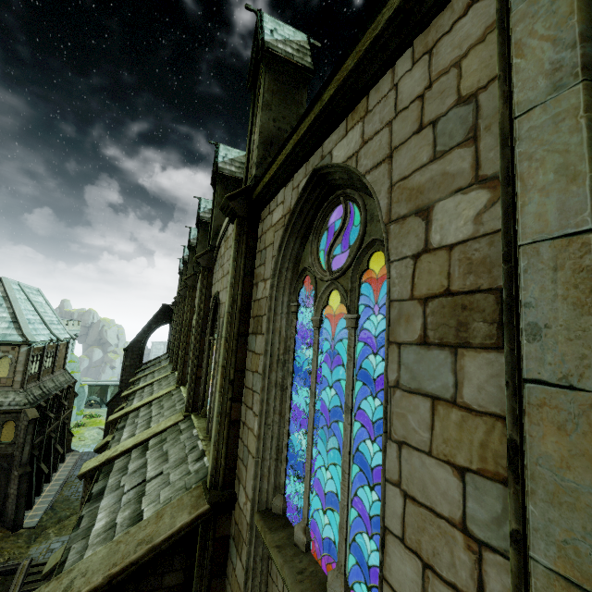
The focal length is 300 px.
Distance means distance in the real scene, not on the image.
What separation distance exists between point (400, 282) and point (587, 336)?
1.54m

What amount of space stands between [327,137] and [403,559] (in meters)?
4.54

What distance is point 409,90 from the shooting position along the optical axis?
270 cm

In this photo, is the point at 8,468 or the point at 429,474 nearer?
the point at 429,474

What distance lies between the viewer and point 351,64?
3.26 meters

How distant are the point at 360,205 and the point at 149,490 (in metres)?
8.02

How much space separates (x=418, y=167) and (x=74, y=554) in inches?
356

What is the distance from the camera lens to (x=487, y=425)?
5.68 feet

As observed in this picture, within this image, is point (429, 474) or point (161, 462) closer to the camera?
point (429, 474)

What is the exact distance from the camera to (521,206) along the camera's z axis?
4.05 feet

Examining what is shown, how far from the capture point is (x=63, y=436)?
35344 mm

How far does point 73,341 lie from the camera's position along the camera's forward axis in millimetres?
51000

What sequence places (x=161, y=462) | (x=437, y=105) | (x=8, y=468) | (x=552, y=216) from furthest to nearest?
(x=8, y=468), (x=161, y=462), (x=437, y=105), (x=552, y=216)

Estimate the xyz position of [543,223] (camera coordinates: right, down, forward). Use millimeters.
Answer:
(963, -283, 1152)

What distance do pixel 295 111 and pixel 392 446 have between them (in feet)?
24.2

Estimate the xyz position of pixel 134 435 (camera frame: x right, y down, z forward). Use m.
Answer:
(-6.40, 5.52, 11.74)

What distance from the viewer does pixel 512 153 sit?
144cm

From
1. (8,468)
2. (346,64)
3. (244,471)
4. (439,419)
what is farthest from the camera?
(8,468)

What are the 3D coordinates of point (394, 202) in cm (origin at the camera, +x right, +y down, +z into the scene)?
(90, -86, 270)

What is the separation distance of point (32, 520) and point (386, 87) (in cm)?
3794

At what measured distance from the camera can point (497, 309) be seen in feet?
5.78

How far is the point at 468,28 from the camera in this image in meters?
2.19
